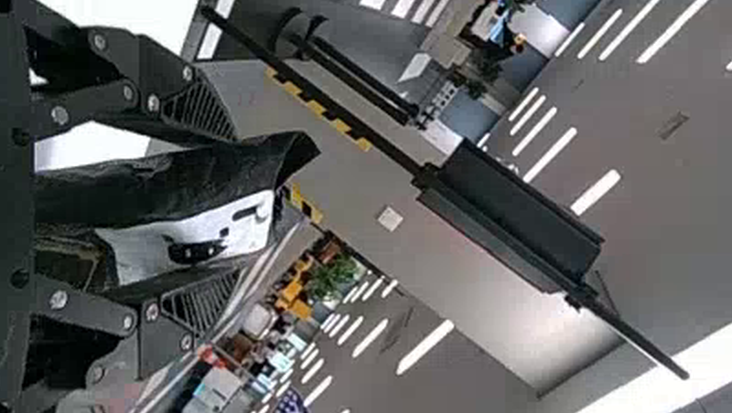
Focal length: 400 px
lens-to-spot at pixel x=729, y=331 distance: 5.9 feet
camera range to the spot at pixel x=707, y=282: 6.9 feet
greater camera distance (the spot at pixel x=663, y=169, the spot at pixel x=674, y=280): the spot at pixel x=663, y=169
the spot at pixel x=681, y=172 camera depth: 9.6 feet
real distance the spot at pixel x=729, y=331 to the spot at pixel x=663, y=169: 5.9 feet
